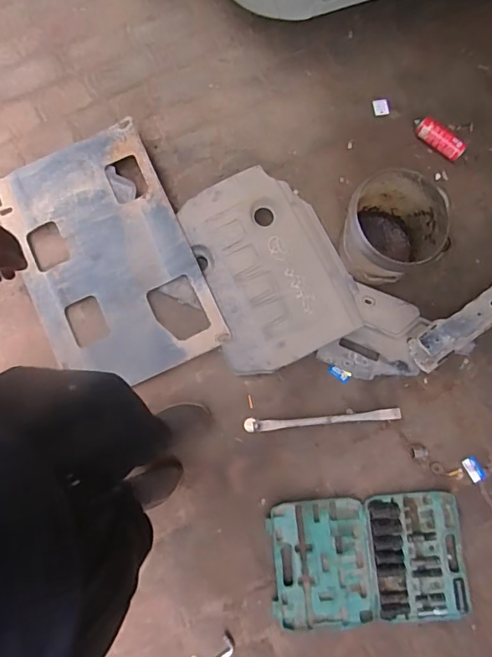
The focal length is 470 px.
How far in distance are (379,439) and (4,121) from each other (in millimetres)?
1589

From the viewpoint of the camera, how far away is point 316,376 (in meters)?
1.338

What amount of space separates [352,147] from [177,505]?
1.184 m

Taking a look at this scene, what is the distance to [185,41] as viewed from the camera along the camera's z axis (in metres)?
1.572

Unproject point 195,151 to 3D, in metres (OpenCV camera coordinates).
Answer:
(-0.164, -0.572, 1.522)

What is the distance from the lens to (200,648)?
1210mm

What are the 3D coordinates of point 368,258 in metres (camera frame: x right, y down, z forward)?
(0.314, -0.179, 1.207)

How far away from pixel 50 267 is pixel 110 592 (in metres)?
1.133

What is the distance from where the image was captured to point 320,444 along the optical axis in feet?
4.262

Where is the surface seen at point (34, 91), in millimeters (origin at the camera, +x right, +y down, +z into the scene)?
(-732, -819, 1631)

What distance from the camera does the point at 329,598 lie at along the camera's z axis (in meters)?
1.196

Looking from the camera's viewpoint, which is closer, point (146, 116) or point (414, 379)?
point (414, 379)

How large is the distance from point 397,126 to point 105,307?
1.061 metres

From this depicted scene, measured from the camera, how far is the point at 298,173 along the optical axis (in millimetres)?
1487

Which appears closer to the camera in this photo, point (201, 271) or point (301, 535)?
point (301, 535)

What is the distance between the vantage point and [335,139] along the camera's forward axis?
1.484 meters

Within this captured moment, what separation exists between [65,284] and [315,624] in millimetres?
1161

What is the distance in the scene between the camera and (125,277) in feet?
4.700

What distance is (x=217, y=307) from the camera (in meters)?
1.373

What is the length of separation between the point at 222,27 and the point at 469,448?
4.964 feet

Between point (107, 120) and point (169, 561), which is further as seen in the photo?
point (107, 120)
